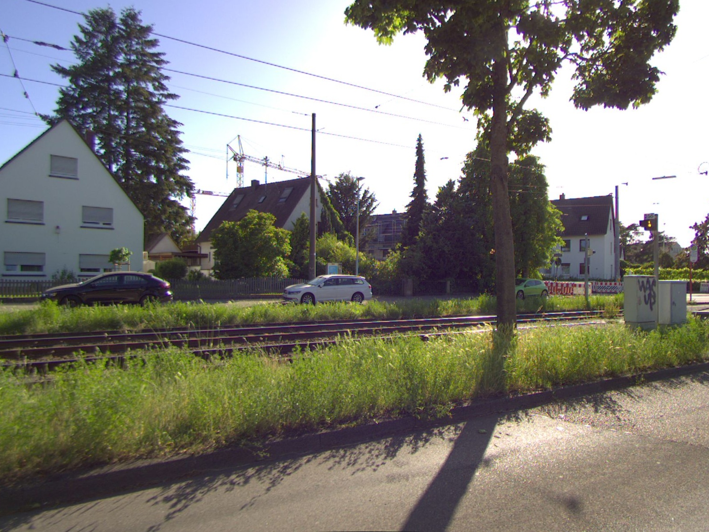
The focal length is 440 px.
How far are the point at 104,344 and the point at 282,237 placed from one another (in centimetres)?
1839

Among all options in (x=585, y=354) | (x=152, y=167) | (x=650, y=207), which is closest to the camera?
(x=585, y=354)

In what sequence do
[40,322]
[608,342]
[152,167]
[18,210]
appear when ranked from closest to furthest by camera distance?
[608,342] → [40,322] → [18,210] → [152,167]

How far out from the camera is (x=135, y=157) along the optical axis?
150 feet

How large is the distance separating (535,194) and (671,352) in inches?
1113

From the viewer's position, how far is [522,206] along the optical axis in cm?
3405

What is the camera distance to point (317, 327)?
40.3 ft

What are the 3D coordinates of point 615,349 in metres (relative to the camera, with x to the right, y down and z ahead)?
(3.79, 1.16, 6.17)

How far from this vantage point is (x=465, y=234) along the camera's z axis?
103 ft

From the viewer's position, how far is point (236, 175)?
80793 mm

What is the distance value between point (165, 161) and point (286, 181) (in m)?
14.4

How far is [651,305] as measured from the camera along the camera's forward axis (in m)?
9.63

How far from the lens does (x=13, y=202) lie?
80.6 feet

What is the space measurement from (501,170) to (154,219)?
146 ft

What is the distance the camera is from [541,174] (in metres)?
33.5

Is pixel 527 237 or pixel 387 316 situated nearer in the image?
pixel 387 316

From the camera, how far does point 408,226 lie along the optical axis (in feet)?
140

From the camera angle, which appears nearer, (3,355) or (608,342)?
(608,342)

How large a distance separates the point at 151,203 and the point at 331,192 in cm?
1842

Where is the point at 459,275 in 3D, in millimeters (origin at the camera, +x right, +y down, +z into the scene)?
(7941, 656, 32715)

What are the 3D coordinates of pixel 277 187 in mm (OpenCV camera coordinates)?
(-7199, -7054, 41349)

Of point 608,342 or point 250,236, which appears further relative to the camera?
point 250,236

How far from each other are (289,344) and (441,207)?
27.2m
